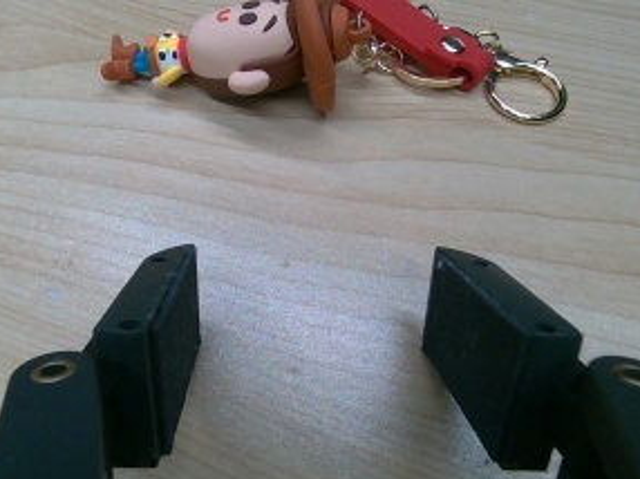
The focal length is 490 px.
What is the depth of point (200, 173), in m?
0.132
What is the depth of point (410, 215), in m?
0.126
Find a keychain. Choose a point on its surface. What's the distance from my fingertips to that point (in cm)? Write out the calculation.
Where the fingertips would meet: at (312, 305), depth ≈ 11.2 cm
Keychain: at (262, 45), depth ≈ 12.6 cm
Forward = object depth - fingertip depth = 12.6 - 11.2 = 1.4 cm
Right of the fingertips ≈ -1.2 cm
Down from the fingertips ≈ -6.6 cm
Straight-line distance = sqrt(forward^2 + right^2 + down^2) = sqrt(1.4^2 + (-1.2)^2 + (-6.6)^2) = 6.9 cm
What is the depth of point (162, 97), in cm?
14.6
